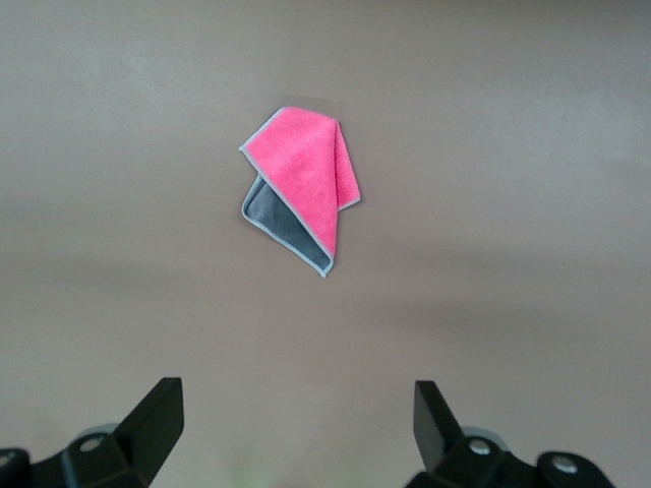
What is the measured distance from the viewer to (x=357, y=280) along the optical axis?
1.901ft

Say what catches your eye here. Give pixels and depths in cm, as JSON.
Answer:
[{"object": "towel", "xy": [306, 183], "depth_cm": 53.9}]

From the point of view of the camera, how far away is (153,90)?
52.4 cm

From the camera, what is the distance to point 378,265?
575 mm

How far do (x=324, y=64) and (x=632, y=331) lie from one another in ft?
1.974

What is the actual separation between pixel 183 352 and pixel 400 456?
39.0 cm

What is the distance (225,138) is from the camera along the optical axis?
0.538 meters

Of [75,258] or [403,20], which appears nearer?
[403,20]

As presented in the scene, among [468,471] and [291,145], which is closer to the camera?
[468,471]

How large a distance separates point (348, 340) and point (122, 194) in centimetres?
39.0

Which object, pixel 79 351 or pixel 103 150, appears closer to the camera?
pixel 103 150

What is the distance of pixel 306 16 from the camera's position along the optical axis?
50.3 centimetres

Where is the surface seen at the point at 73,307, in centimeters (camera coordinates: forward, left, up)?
(59.1, 38.5, -9.4)

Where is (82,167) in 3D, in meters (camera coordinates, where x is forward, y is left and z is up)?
(0.546, 0.343, 0.110)

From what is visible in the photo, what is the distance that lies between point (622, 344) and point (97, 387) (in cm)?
82.3

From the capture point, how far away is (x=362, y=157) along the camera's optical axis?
543mm

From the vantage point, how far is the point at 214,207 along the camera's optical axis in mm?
559

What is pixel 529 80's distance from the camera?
0.518 metres
